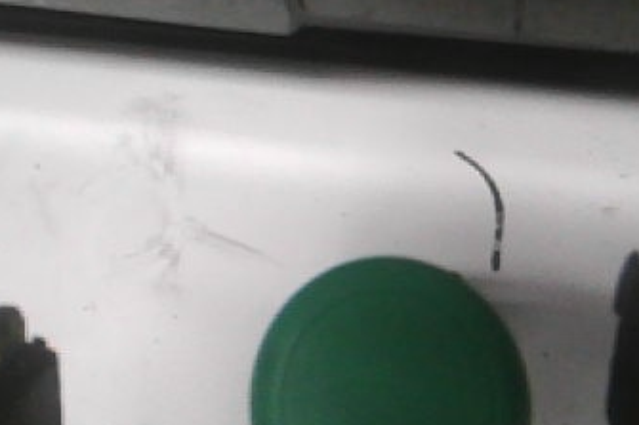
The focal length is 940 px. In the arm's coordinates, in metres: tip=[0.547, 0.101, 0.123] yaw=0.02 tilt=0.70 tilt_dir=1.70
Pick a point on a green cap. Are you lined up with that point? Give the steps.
Green cap: pixel (393, 404)
Spot straight below the gripper: (343, 376)
Offset right in the image ≈ 0.007 m
Offset up in the image ≈ -0.004 m
Image right, in the arm's axes = (cos(yaw), sin(yaw)) = (cos(0.02), sin(0.02)) = (1.000, 0.020)
Image up, in the arm's axes = (-sin(yaw), cos(yaw)) = (-0.020, 1.000)
Move = offset right × image right + offset up × image up = 0.007 × (1.000, 0.020) + (-0.004) × (-0.020, 1.000) = (0.007, -0.004) m
New position = tip + move = (0.547, 0.101) + (0.007, -0.004) = (0.554, 0.097) m
Length of the move = √(0.007² + (-0.004)²) = 0.008 m
Lined up (within 0.02 m)? 0.008 < 0.02, so yes
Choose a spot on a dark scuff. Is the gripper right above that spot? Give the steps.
Dark scuff: pixel (498, 208)
Spot straight below the gripper: (343, 376)
Offset right in the image ≈ 0.031 m
Offset up in the image ≈ 0.041 m
Image right, in the arm's axes = (cos(yaw), sin(yaw)) = (cos(0.02), sin(0.02)) = (1.000, 0.020)
Image up, in the arm's axes = (-sin(yaw), cos(yaw)) = (-0.020, 1.000)
Move = offset right × image right + offset up × image up = 0.031 × (1.000, 0.020) + 0.041 × (-0.020, 1.000) = (0.030, 0.042) m
New position = tip + move = (0.547, 0.101) + (0.030, 0.042) = (0.577, 0.143) m
Length of the move = √(0.030² + 0.042²) = 0.052 m
Lined up (within 0.02 m)? 0.052 ≥ 0.02, so no
